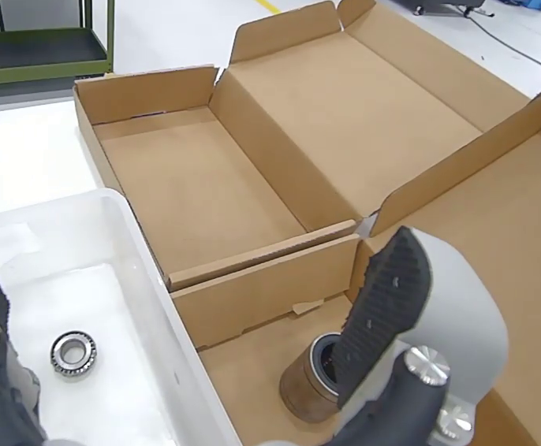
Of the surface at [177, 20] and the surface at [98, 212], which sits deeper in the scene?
The surface at [177, 20].
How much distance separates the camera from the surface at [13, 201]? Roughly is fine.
38 cm.
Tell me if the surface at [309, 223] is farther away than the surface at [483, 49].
No.
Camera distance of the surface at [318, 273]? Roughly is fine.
37 cm.
